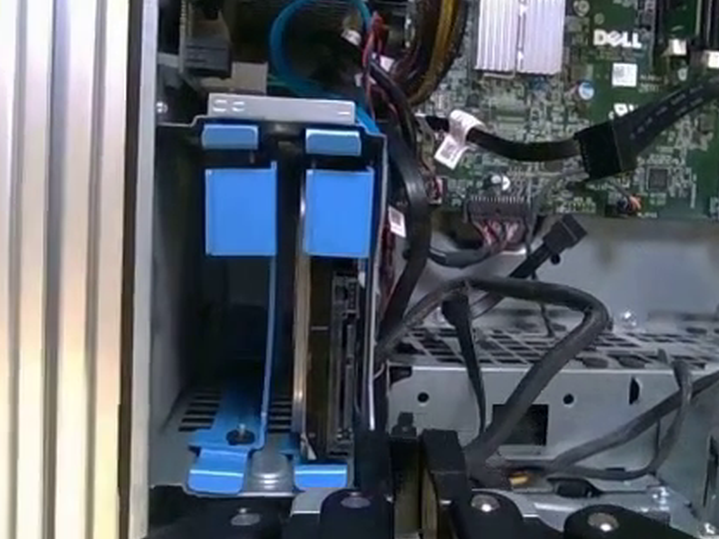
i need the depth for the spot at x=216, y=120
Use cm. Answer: 20.0 cm
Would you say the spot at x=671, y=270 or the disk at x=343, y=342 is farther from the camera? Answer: the spot at x=671, y=270
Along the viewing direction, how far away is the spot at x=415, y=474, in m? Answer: 0.158 m
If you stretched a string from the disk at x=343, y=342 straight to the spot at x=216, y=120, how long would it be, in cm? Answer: 7.9 cm
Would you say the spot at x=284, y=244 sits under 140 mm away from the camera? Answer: no
